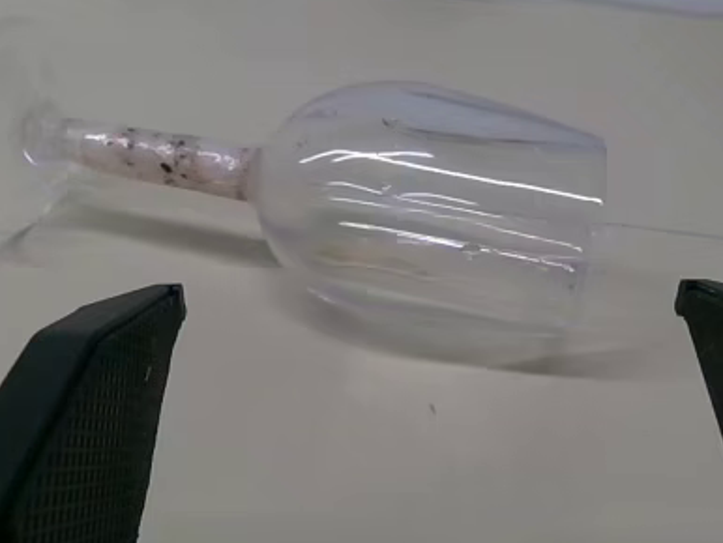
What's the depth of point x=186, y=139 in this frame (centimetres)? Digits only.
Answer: 23.0
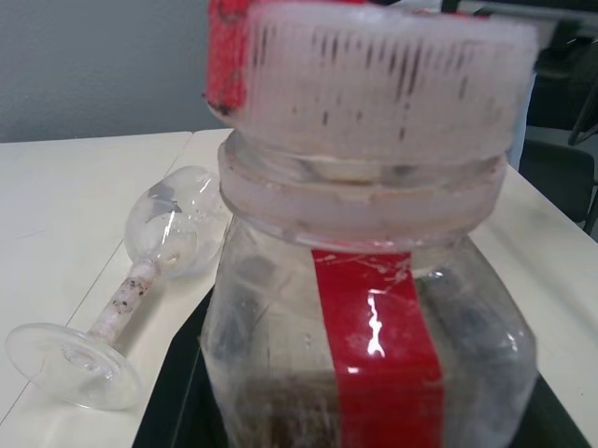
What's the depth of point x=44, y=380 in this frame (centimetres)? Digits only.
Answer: 22.0
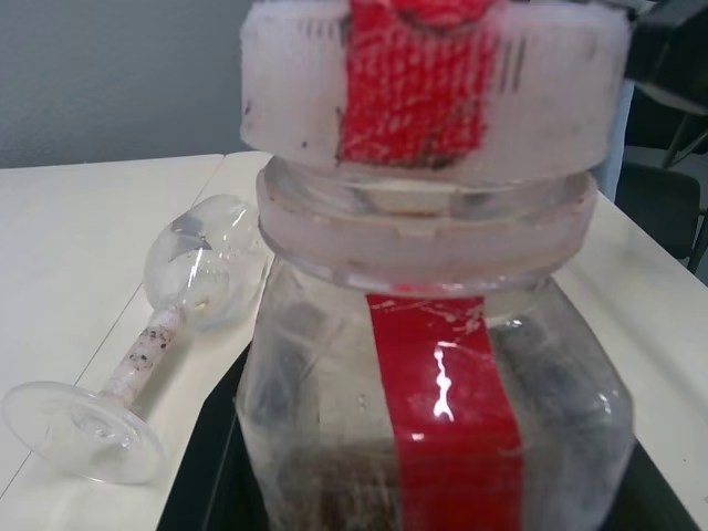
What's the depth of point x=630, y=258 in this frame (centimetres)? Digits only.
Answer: 32.5
